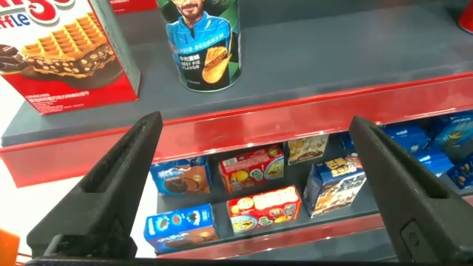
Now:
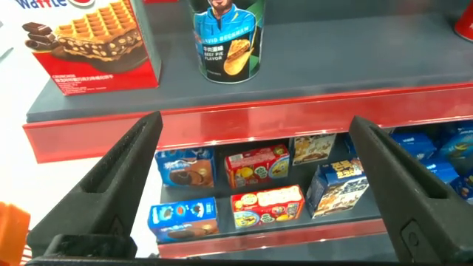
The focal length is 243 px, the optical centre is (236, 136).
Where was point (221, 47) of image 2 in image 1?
[197, 56]
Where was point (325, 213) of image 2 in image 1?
[323, 212]
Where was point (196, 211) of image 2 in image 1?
[193, 219]
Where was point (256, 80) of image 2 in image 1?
[238, 87]
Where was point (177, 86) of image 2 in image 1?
[157, 98]
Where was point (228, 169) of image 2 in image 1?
[222, 174]
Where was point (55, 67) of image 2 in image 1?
[26, 87]
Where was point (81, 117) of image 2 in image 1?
[59, 136]
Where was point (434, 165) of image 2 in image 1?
[429, 157]
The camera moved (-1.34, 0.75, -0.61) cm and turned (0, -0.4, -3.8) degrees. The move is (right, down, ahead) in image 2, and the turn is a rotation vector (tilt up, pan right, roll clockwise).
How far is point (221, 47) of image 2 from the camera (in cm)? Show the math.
In image 1: (197, 56)
Lens distortion: small
With the camera's turn undone = (197, 56) rotated by (0, 0.4, 3.8) degrees = (204, 54)
Disparity in x = 204 − 221 = -17 px
Pixels from centre = 204 − 236 = -32 px
Depth = (focal length × move right − pixels from centre × move ahead) ÷ disparity = (243 × (-1.34) − (-32) × (-0.61)) ÷ (-17) = (-325.62 − 19.52) ÷ (-17) = -345.14 ÷ (-17) = 20.3 cm
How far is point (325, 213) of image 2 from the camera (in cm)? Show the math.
In image 1: (323, 212)
Lens distortion: small
With the camera's turn undone = (323, 212) rotated by (0, 0.4, 3.8) degrees = (320, 218)
Disparity in x = 320 − 325 = -5 px, too small to triangulate
Depth ≈ 52.5 cm
